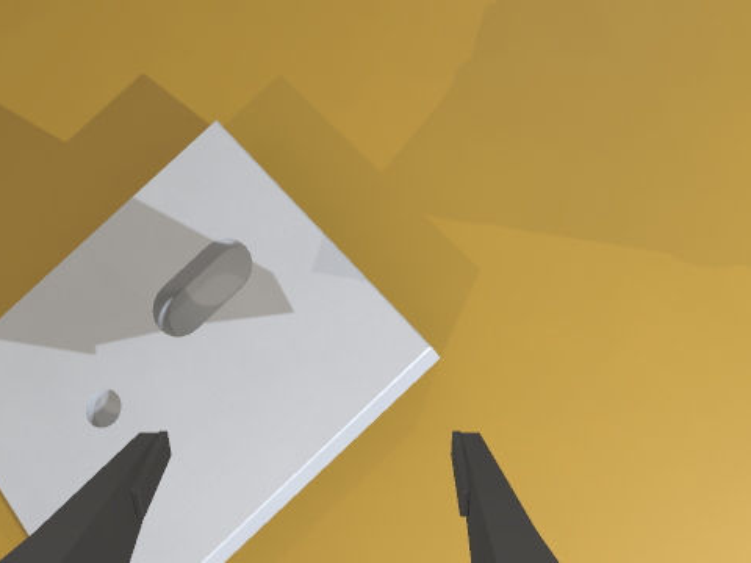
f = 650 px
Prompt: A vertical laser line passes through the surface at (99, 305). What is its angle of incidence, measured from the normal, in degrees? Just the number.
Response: 0

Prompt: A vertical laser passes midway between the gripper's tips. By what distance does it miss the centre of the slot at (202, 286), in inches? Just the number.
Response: 2

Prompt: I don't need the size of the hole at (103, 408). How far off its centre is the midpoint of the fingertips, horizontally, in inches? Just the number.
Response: 3

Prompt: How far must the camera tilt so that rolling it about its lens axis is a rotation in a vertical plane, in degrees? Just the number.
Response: 73

